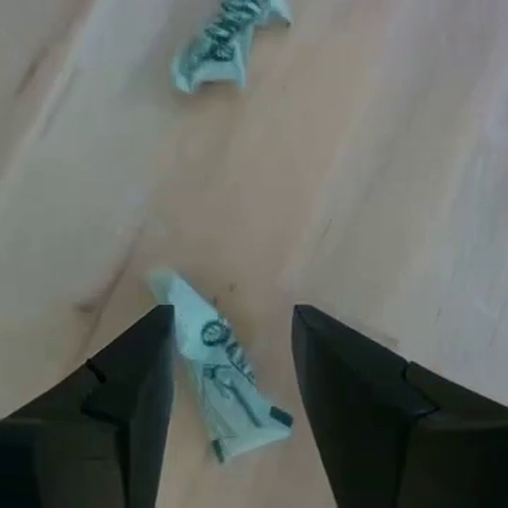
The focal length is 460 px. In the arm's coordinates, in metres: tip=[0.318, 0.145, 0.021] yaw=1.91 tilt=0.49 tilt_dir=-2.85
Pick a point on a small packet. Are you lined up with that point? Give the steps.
Small packet: at (249, 422)
Where the gripper would land: (232, 326)
Error right in the picture ≈ 0.005 m
Error up in the picture ≈ -0.026 m
Picture right, in the arm's axes = (cos(yaw), sin(yaw)) = (cos(1.91), sin(1.91)) = (-0.333, 0.943)
Picture up, in the arm's axes = (-sin(yaw), cos(yaw)) = (-0.943, -0.333)
Move = error right × picture right + error up × picture up = 0.005 × (-0.333, 0.943) + (-0.026) × (-0.943, -0.333) = (0.023, 0.013) m
Target = tip + move = (0.318, 0.145) + (0.023, 0.013) = (0.341, 0.158) m
Length of the move = √(0.023² + 0.013²) = 0.026 m
Lined up (within 0.02 m)? 0.026 ≥ 0.02, so no
